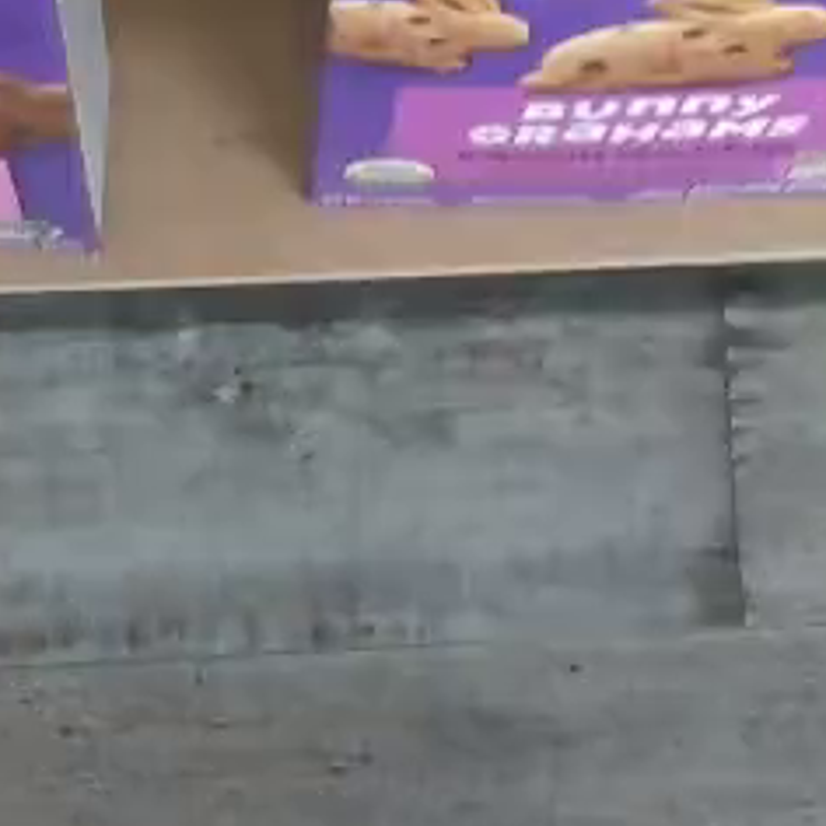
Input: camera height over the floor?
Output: Approx. 0.577 metres.
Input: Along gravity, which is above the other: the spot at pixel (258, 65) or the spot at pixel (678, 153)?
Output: The spot at pixel (678, 153).
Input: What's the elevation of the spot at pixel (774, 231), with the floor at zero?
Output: Approx. 0.067 metres.
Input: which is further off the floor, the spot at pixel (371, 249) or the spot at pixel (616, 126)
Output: The spot at pixel (616, 126).
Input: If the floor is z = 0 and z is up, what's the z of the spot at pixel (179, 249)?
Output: Approx. 0.068 metres.
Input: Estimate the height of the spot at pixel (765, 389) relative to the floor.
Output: Approx. 0.000 metres.
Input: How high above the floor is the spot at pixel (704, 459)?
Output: Approx. 0.000 metres.
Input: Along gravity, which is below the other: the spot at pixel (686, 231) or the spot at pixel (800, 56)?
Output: The spot at pixel (686, 231).
